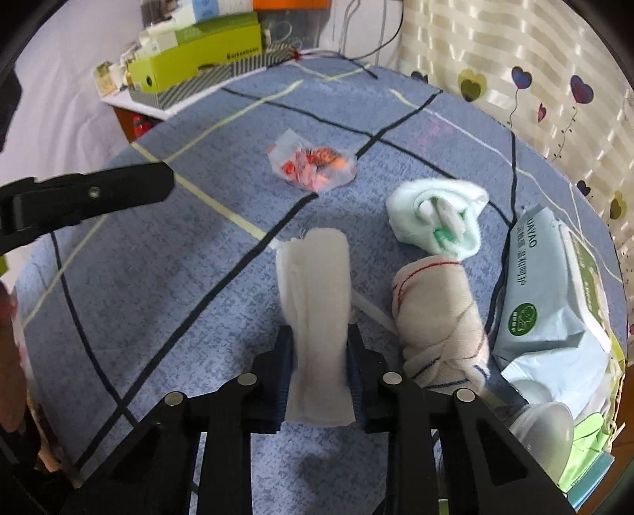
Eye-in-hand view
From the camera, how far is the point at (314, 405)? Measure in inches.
4.2 in
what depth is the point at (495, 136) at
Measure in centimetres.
27.3 cm
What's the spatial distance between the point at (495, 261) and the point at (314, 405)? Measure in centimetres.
17.4 cm
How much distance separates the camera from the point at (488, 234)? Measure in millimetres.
172 mm
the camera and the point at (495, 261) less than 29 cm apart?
Yes
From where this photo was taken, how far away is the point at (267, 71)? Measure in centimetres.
32.1 cm
